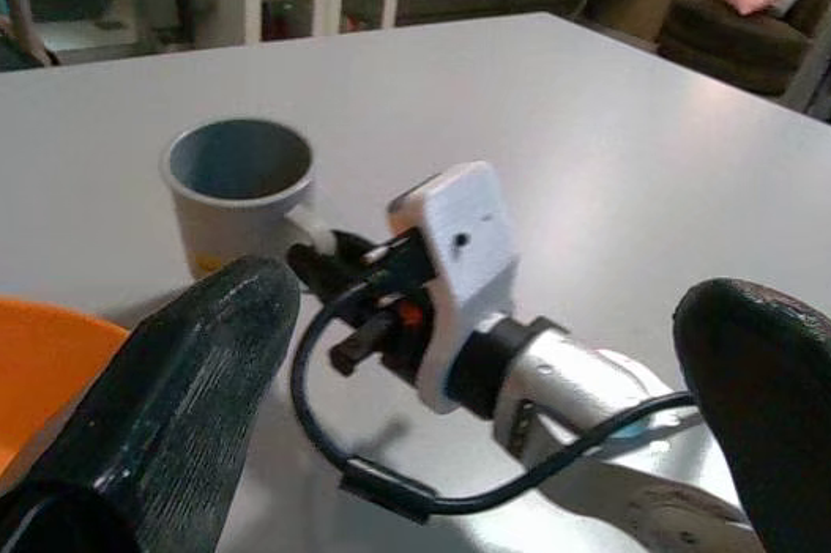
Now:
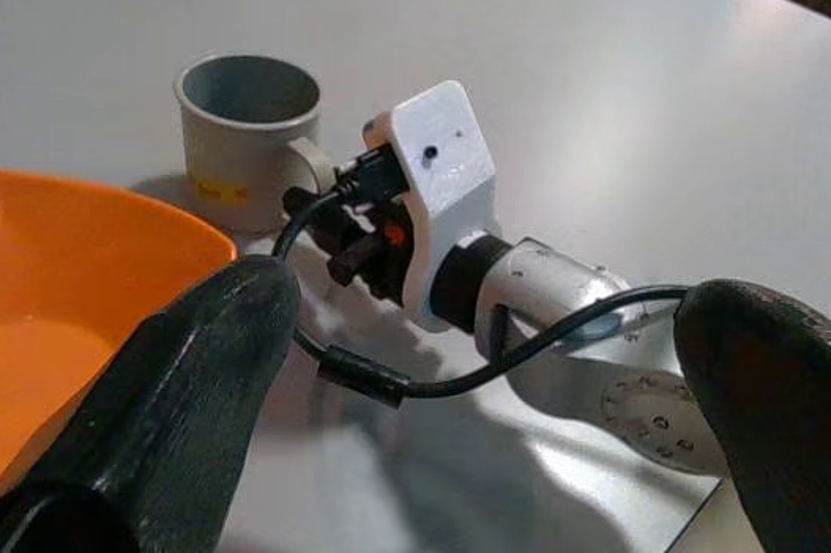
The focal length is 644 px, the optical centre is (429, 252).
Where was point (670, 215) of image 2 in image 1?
[618, 302]
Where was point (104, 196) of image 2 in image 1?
[45, 314]
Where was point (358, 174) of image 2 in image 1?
moved
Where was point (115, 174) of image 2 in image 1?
[64, 284]
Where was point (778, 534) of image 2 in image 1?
on the gripper
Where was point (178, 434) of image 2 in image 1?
on the gripper
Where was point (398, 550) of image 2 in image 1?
out of view
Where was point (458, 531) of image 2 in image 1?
out of view
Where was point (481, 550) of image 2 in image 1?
out of view
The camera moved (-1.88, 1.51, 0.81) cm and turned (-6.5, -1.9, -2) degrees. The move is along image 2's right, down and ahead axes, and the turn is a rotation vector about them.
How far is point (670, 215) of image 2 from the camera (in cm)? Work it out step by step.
Same point in image 1: (618, 302)
Lens distortion: small
Without the rotation = (618, 302) rotated by (6.5, 1.9, 2) degrees = (640, 236)
Shift in x = 640 − 670 = -30 px
Pixels from centre = 640 − 429 = 211 px
Depth = (focal length × move right − pixels from centre × move ahead) / shift = (644 × (-1.88) − 211 × 0.81) / (-30) = (-1210.72 − 170.91) / (-30) = -1381.63 / (-30) = 46.1 cm
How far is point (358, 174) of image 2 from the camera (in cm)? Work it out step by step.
Same point in image 1: it moved, so can't triangulate
Depth by eye ≈ 24.5 cm
